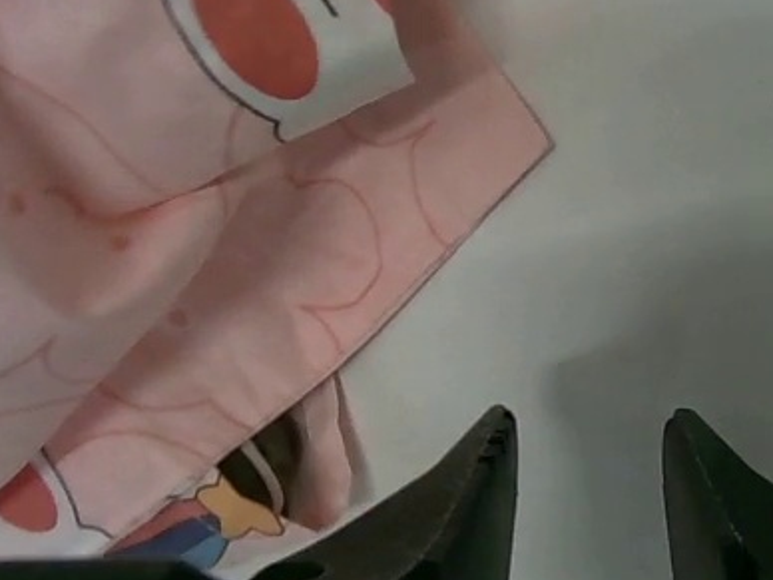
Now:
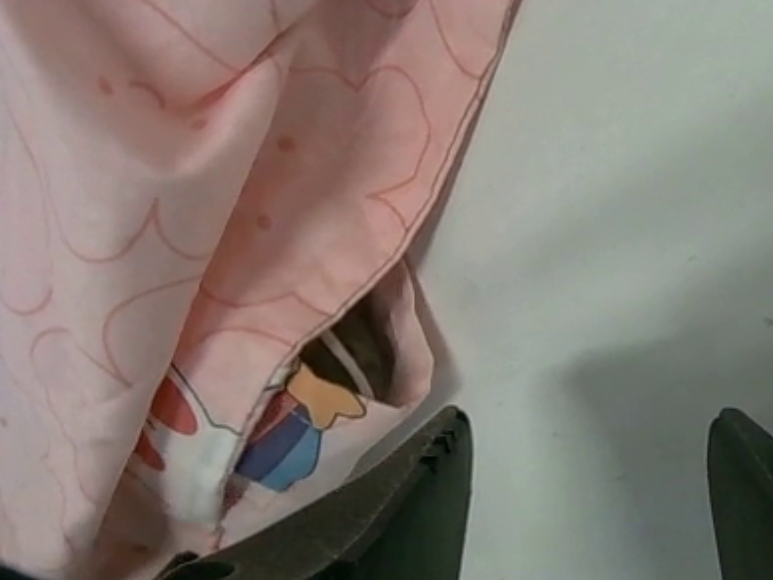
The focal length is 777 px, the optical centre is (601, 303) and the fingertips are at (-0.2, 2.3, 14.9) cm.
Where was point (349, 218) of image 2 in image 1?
[277, 324]
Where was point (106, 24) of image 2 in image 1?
[28, 126]
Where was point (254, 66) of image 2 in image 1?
[196, 192]
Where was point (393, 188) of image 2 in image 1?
[331, 308]
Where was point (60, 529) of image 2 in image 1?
out of view
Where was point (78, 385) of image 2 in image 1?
out of view
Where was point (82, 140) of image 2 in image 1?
out of view
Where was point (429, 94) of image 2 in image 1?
[387, 236]
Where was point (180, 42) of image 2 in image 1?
[113, 165]
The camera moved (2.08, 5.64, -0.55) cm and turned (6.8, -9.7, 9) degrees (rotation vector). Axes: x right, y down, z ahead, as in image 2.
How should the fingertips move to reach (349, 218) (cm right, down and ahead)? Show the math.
Match in image 1: (277, 324)
Lens distortion: small
Without the rotation = (277, 324) rotated by (-6.8, 9.7, -9) degrees = (433, 452)
Parallax in y = 452 - 218 = 234 px
Pixels from centre = 452 - 303 = 149 px
Depth = (focal length × move down - pixels from centre × move ahead) / parallax = (777 × 5.64 - 149 × (-0.55)) / 234 = (4382.28 - (-81.95)) / 234 = 4464.23 / 234 = 19.1 cm
Right of the camera = (x - centre x) × depth / focal length = (349 - 601) × 19.1 / 777 = -6.2 cm
Down from the camera = (y - centre y) × depth / focal length = (218 - 303) × 19.1 / 777 = -2.1 cm
Offset = (right, down, depth) - fingertips = (-6.2, -2.1, 19.1) - (-0.2, 2.3, 14.9) = (-6.0, -4.4, 4.2) cm
Between the fingers? no
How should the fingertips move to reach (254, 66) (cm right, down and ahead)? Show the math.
Match in image 1: (196, 192)
Lens distortion: small
Without the rotation = (196, 192) rotated by (-6.8, 9.7, -9) degrees = (348, 339)
Parallax in y = 339 - 66 = 273 px
Pixels from centre = 339 - 303 = 36 px
Depth = (focal length × move down - pixels from centre × move ahead) / parallax = (777 × 5.64 - 36 × (-0.55)) / 273 = (4382.28 - (-19.8)) / 273 = 4402.08 / 273 = 16.1 cm
Right of the camera = (x - centre x) × depth / focal length = (254 - 601) × 16.1 / 777 = -7.2 cm
Down from the camera = (y - centre y) × depth / focal length = (66 - 303) × 16.1 / 777 = -4.9 cm
Offset = (right, down, depth) - fingertips = (-7.2, -4.9, 16.1) - (-0.2, 2.3, 14.9) = (-7.0, -7.2, 1.2) cm
Between the fingers? no
